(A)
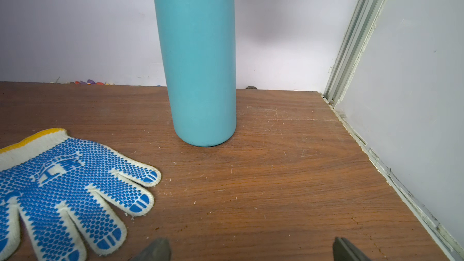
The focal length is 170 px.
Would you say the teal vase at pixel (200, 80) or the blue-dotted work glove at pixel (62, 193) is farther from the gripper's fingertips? The blue-dotted work glove
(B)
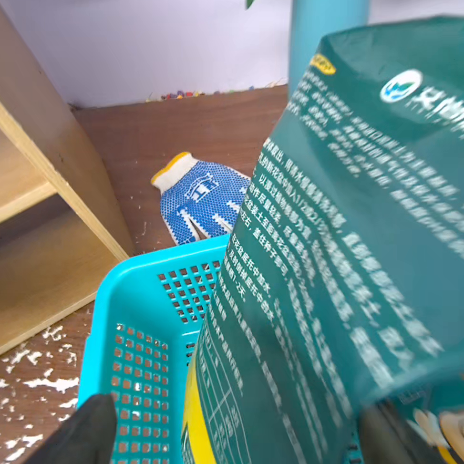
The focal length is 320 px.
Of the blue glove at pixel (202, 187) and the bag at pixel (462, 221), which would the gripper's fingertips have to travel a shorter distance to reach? The bag
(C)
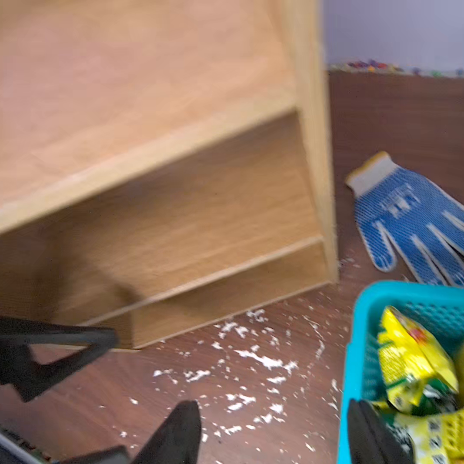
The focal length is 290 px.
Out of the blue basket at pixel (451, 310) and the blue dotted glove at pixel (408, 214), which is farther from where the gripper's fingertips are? The blue dotted glove
